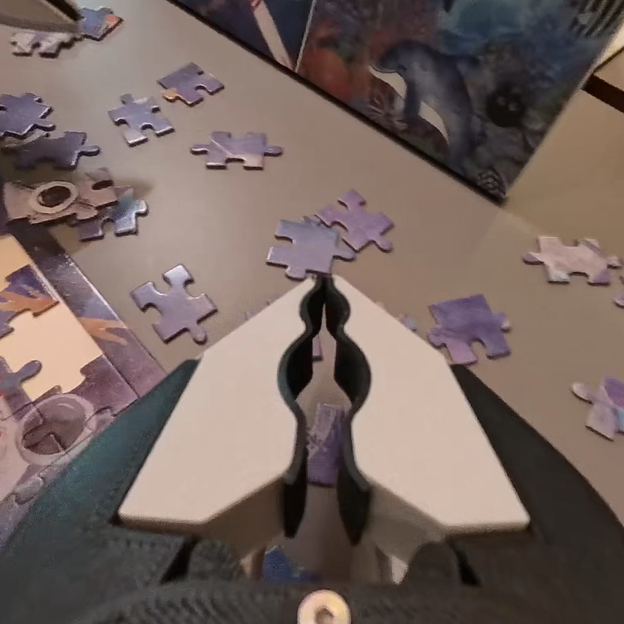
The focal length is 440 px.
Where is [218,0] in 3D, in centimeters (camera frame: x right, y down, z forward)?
(-6.1, -20.3, 29.1)

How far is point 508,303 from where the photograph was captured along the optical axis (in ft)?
0.669

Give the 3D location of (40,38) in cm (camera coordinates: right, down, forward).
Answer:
(-17.5, -17.6, 29.0)

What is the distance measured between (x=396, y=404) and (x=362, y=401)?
0.041 feet

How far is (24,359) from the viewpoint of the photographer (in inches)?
7.35

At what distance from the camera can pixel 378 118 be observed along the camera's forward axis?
25.4 centimetres

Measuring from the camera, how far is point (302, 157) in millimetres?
248

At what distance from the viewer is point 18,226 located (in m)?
0.219

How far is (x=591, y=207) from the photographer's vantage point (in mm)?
234

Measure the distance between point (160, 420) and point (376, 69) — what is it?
23.4 centimetres

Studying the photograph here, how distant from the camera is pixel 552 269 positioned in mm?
213

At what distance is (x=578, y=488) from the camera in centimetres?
6.7

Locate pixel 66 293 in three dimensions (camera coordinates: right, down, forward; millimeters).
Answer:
(-111, -8, 202)

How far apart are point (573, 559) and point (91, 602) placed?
0.064 meters

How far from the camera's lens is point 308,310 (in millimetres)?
120

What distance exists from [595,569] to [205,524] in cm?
5.4
